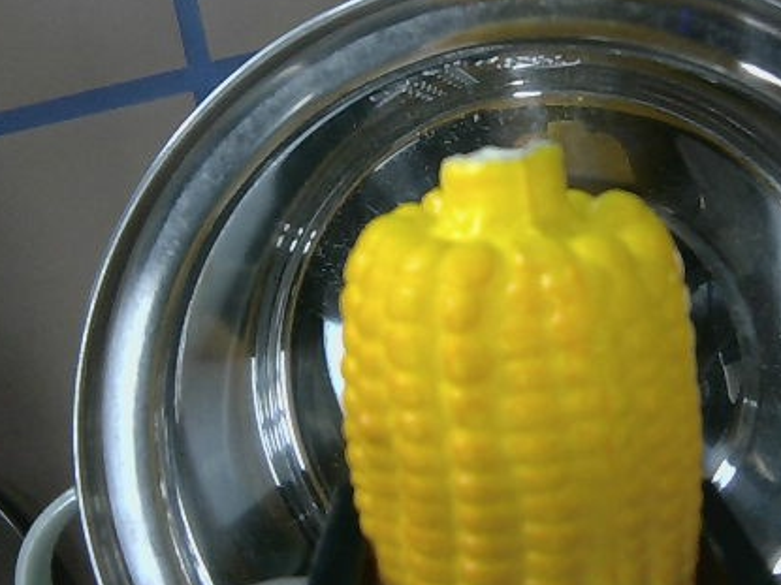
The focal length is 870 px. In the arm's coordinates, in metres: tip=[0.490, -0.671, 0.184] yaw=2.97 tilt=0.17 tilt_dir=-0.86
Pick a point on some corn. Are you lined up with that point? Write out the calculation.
Corn: at (524, 427)
Going straight down, the gripper lands at: (524, 529)
Gap right in the picture: about 0.003 m
Gap up in the picture: about 0.029 m
Picture right, in the arm's axes = (cos(yaw), sin(yaw)) = (cos(2.97), sin(2.97)) = (-0.985, 0.171)
Picture up, in the arm's axes = (-sin(yaw), cos(yaw)) = (-0.171, -0.985)
Move = gap right * picture right + gap up * picture up = 0.003 * (-0.985, 0.171) + 0.029 * (-0.171, -0.985) = (-0.008, -0.028) m
Target = tip + move = (0.490, -0.671) + (-0.008, -0.028) = (0.482, -0.699) m
Length of the move = sqrt((-0.008)^2 + (-0.028)^2) = 0.029 m
Lined up (within 0.02 m)? 0.029 >= 0.02, so no
